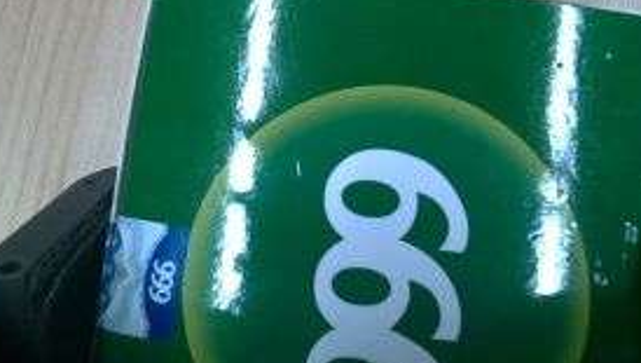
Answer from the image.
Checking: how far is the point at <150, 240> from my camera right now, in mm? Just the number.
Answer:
73
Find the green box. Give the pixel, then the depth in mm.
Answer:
<389, 228>, 73 millimeters
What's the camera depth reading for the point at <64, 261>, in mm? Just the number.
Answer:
68
